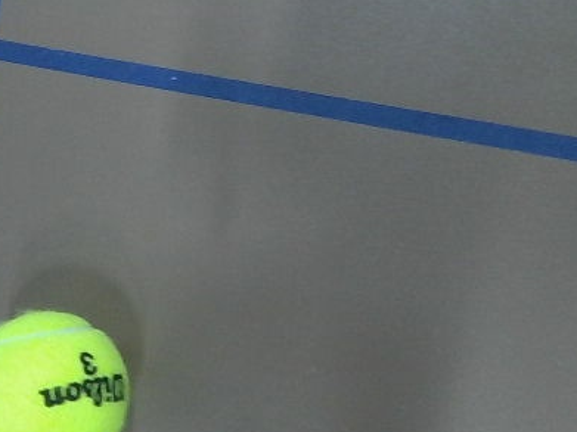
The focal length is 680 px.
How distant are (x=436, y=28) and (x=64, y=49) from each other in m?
0.17

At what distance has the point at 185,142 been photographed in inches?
12.51

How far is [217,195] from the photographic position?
1.039ft

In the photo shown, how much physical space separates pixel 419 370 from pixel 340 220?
0.246 feet

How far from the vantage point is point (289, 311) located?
31.4cm

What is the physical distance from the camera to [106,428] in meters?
0.28

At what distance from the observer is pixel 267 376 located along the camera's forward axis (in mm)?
316

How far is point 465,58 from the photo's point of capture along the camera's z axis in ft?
0.99

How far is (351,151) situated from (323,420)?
12.3 centimetres

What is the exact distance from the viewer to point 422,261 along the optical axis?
30.8cm

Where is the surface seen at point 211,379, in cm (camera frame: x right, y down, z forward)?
(-3.6, 7.6, 31.9)

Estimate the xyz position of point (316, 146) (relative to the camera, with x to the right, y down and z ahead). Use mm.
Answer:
(13, -32, 311)

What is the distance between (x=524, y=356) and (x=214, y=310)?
0.14 metres

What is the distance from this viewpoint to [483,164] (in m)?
0.30

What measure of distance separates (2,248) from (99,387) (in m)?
0.10

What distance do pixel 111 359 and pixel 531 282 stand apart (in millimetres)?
183

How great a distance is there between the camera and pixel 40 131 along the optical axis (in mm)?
325

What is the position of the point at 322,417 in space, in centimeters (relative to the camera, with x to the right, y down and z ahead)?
(1.5, 9.2, 31.4)
